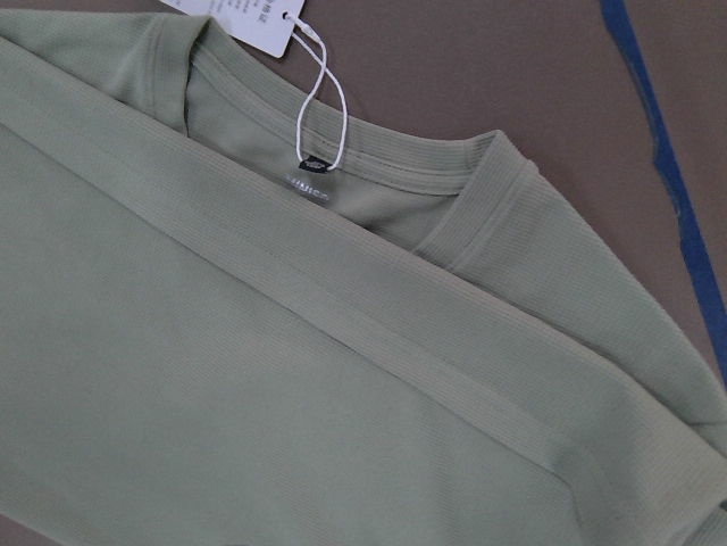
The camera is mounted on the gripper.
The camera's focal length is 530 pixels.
<question>depth of the point at <30, 162>
(in m) Tell me briefly.</question>
<answer>Its depth is about 0.313 meters.</answer>
<question>How far does the point at <484, 331> lie from the point of view of this shot? (in m) Tell me briefly.</question>
<answer>Its depth is about 0.270 meters.</answer>
<question>depth from camera for the point at <600, 41>
(in m) Tell me briefly.</question>
<answer>It's roughly 0.236 meters from the lens.</answer>
<question>From the camera, how far is the point at <220, 391>? (in m) Tell me briefly.</question>
<answer>It's roughly 0.312 meters from the lens.</answer>
<question>Could you estimate how far the point at <7, 269> is from the camera? (in m) Tell me briefly.</question>
<answer>Its depth is about 0.332 meters.</answer>
<question>What distance separates the point at <439, 262> from the camera? (in m) Tell me briefly.</question>
<answer>Somewhere near 0.271 meters.</answer>
